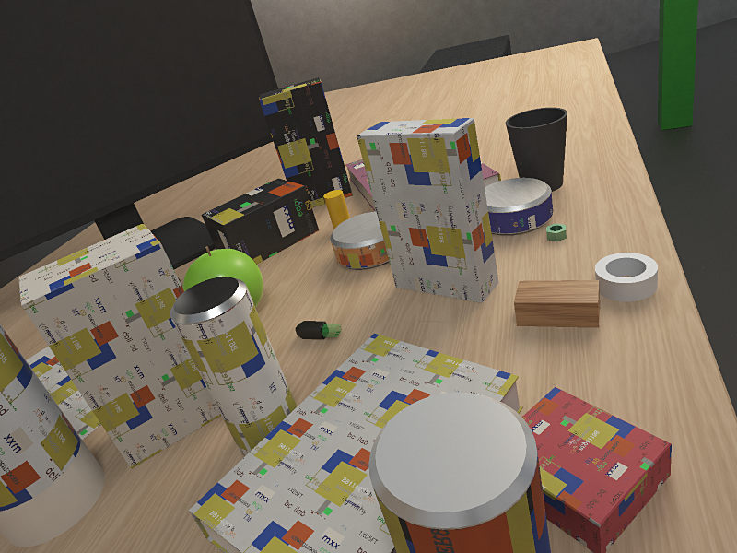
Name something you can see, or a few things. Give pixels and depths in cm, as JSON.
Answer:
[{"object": "box", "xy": [122, 340], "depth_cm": 40.5}, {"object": "can", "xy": [518, 205], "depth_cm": 59.2}, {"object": "plug", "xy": [317, 330], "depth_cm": 52.3}, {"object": "cylinder", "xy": [336, 207], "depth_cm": 70.8}]

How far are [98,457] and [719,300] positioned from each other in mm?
1527

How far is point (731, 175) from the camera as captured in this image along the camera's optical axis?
2.00m

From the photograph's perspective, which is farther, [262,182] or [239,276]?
[262,182]

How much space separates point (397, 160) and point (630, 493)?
31.0 cm

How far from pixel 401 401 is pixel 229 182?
768 mm

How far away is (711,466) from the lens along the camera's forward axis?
0.32m

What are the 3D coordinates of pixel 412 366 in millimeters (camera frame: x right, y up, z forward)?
(33, -68, 418)

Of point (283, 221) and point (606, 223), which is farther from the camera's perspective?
point (283, 221)

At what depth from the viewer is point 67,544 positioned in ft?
1.28

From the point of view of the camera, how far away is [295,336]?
1.790 feet

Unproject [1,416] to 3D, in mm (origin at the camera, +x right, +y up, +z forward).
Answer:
(-237, -90, 358)

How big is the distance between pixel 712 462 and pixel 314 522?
0.24 metres

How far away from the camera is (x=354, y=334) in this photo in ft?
1.72

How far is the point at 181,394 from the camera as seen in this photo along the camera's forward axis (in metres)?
0.44

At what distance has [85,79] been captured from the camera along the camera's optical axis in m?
0.70

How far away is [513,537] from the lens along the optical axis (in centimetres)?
22.4

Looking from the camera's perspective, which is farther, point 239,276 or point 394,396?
point 239,276
